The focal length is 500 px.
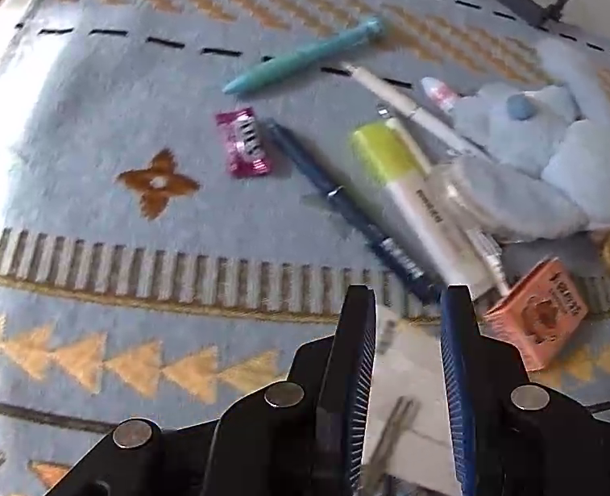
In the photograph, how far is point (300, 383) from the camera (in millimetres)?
91

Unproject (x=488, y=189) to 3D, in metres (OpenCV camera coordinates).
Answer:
(0.095, -0.029, 0.245)

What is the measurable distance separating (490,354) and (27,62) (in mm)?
307

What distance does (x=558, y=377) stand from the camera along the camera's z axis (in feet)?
0.828

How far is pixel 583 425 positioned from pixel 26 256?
0.240 m

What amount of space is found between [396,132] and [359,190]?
0.046 metres

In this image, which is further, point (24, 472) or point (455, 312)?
point (24, 472)

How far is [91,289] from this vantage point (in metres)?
0.224

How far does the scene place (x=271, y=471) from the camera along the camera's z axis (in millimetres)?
70

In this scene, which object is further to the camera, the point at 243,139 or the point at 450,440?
the point at 243,139

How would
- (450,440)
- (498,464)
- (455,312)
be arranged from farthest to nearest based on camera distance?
(450,440), (455,312), (498,464)

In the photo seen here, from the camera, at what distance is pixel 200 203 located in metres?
0.255

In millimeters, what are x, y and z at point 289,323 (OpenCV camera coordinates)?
(-8, 37, 239)

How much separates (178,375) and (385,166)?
158 millimetres

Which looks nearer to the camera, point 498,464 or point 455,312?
point 498,464

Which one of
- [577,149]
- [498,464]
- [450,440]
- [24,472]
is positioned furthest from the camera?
[577,149]

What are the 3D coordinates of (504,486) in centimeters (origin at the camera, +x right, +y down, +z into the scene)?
(2.8, 3.8, 6.6)

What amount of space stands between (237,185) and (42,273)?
0.115 m

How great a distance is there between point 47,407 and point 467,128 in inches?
11.04

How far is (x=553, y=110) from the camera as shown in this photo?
0.268 meters

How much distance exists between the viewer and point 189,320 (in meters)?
0.229

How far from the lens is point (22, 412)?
0.191 m

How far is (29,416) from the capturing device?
19.1 centimetres
